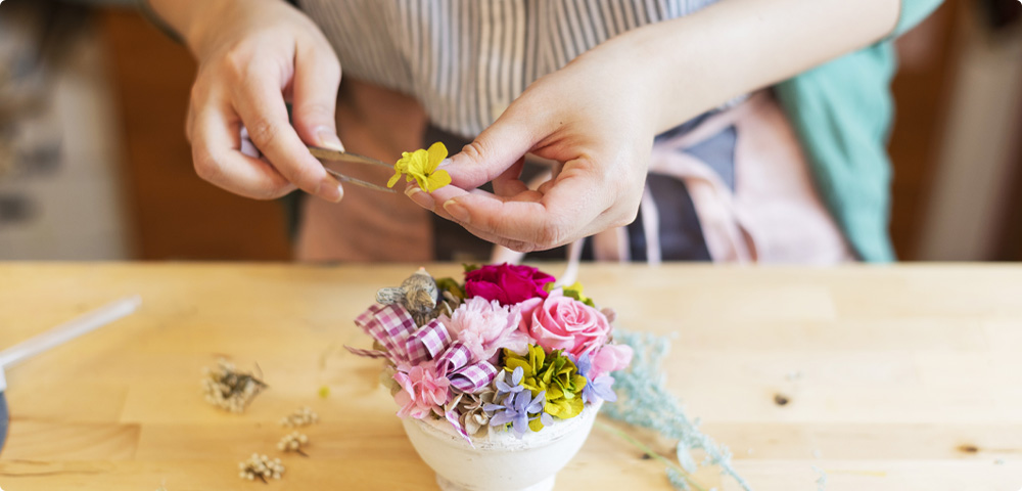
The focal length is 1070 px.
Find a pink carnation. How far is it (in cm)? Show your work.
Location: (486, 327)
Edges: (442, 316), (528, 340)
Apparent size = sqrt((528 - 442)**2 + (340 - 316)**2) = 89 px
Physical size ~ 4.8 cm
Distance = focal length * physical size / apparent size = 1070 * 4.8 / 89 = 57.7 cm
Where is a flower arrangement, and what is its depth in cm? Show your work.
Location: (494, 348)
Edges: (349, 348), (629, 360)
Apparent size = sqrt((629 - 349)**2 + (360 - 348)**2) = 280 px
Physical size ~ 14.8 cm
Distance = focal length * physical size / apparent size = 1070 * 14.8 / 280 = 56.6 cm
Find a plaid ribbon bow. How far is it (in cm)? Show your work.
Location: (421, 347)
Edges: (358, 316), (492, 380)
Apparent size = sqrt((492 - 358)**2 + (380 - 316)**2) = 148 px
Physical size ~ 7.8 cm
Distance = focal length * physical size / apparent size = 1070 * 7.8 / 148 = 56.4 cm
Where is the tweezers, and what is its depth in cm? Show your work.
Location: (351, 160)
Edges: (309, 149), (397, 191)
Apparent size = sqrt((397 - 309)**2 + (191 - 149)**2) = 98 px
Physical size ~ 5.9 cm
Distance = focal length * physical size / apparent size = 1070 * 5.9 / 98 = 64.4 cm
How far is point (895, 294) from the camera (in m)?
0.774
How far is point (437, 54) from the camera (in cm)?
75.7
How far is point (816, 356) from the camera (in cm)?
71.7
